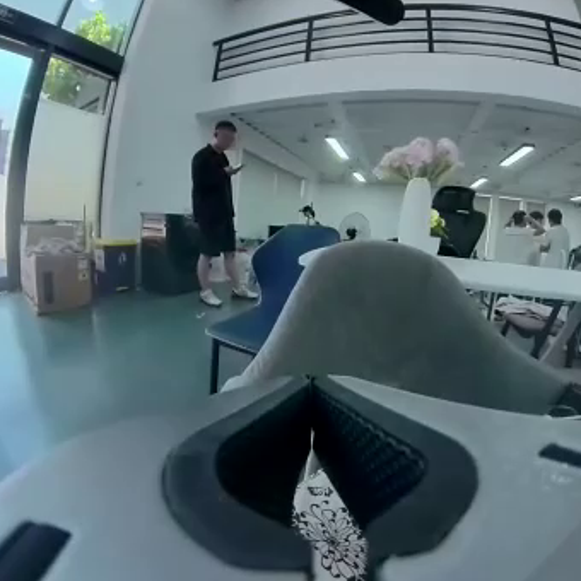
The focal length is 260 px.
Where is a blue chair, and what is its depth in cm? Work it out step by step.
Position in the image: (277, 272)
Edge pixels: (210, 364), (312, 225)
Apparent size = sqrt((312 - 210)^2 + (364 - 225)^2) = 172 px
Physical size ≈ 73.3 cm
Distance from the camera = focal length * physical size / apparent size = 260 * 73.3 / 172 = 110.8 cm
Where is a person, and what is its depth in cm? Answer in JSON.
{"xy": [214, 204], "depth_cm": 221.9}
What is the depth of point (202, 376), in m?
1.250
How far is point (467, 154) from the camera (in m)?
4.204
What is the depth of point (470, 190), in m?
1.529
